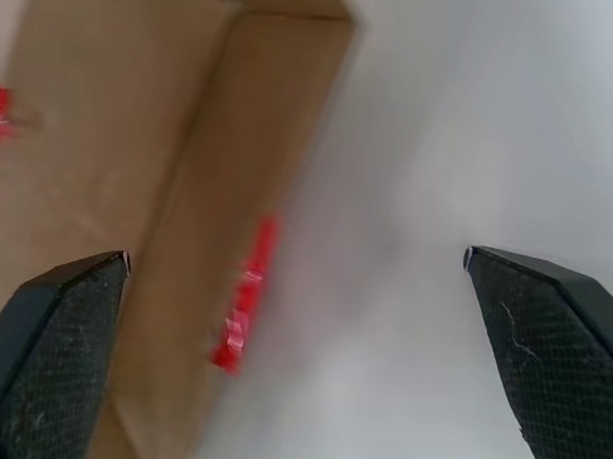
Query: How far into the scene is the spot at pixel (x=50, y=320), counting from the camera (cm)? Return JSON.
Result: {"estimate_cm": 6.5}
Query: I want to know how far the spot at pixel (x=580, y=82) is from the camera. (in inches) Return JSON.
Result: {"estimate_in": 3.8}
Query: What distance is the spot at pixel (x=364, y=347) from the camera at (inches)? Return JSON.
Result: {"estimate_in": 4.6}
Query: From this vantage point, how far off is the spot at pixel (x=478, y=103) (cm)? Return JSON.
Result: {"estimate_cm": 10.5}
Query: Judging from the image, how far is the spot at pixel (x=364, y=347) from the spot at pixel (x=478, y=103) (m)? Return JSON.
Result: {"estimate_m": 0.059}
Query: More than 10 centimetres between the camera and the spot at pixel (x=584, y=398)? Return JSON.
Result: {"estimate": false}
